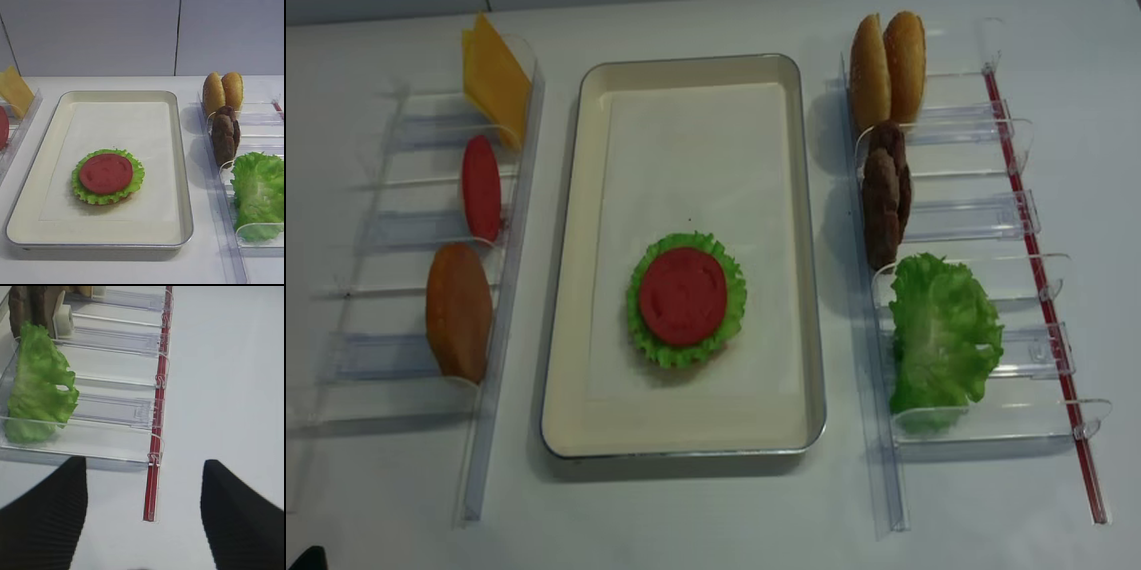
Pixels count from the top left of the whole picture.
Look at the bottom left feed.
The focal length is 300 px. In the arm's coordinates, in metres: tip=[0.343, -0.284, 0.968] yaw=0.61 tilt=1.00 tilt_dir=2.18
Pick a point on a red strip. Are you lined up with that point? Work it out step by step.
Red strip: at (156, 451)
Going straight down, the gripper lands at: (145, 557)
Error right in the image ≈ 0.011 m
Error up in the image ≈ 0.102 m
Image right, in the arm's axes = (cos(yaw), sin(yaw)) = (cos(0.61), sin(0.61)) = (0.820, 0.573)
Image up, in the arm's axes = (-sin(yaw), cos(yaw)) = (-0.573, 0.820)
Move = error right · image right + error up · image up = 0.011 · (0.820, 0.573) + 0.102 · (-0.573, 0.820) = (-0.049, 0.090) m
Goal = tip + move = (0.343, -0.284) + (-0.049, 0.090) = (0.294, -0.194) m
Length of the move = √((-0.049)² + 0.090²) = 0.102 m
Lined up (within 0.02 m)? 0.102 ≥ 0.02, so no
